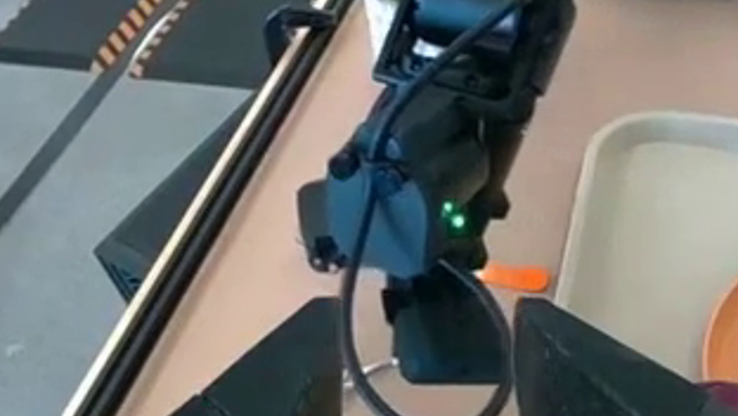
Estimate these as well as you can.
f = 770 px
How far into the scene is the point at (268, 5), counting from the camera (metres)? 2.57
Distance of the point at (109, 48) from the lens (metres)? 2.54
Is it more than 1 metre from the camera to the point at (169, 150)? Reply YES or NO. YES.
Tell me the distance between the camera and the point at (329, 36). I need it in metres. 0.91
From the camera, how far is the point at (138, 102) (metres)? 2.33
From this vantage point, how far off is the point at (157, 69) (metres)? 2.43
Would the point at (391, 93) be more than 0.8 metres from the camera in this shot? Reply YES or NO. NO.
Measure the straight-line distance from the point at (268, 5) to the point at (157, 69). I need it in metres. 0.44
